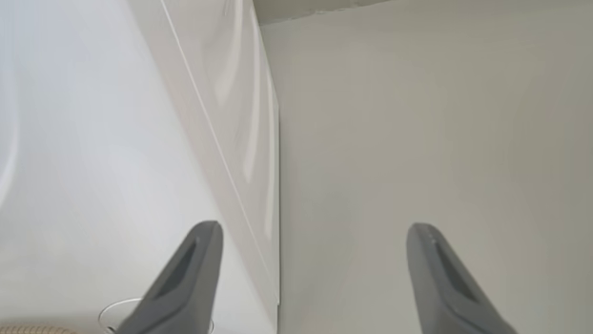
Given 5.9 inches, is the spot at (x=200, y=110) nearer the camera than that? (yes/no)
No
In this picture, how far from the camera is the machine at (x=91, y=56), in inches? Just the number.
10.2
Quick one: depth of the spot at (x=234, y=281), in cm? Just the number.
40.0
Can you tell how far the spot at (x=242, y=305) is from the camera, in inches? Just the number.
16.9
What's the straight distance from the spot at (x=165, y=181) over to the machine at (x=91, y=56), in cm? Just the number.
9.6
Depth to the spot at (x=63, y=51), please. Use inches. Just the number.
10.1
